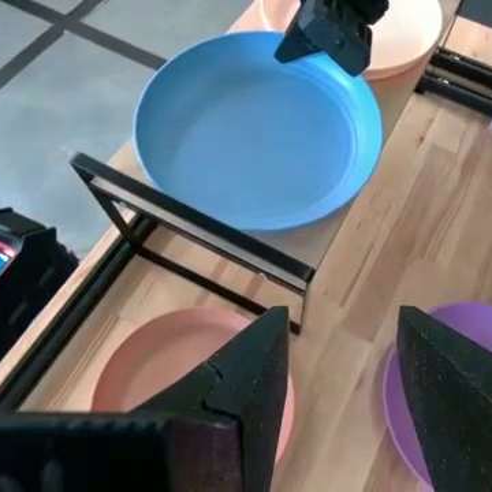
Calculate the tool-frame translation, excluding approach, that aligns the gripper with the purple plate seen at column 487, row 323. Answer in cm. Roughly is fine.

right 18 cm, then down 18 cm

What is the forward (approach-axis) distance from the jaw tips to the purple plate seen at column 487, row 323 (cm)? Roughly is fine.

approximately 32 cm

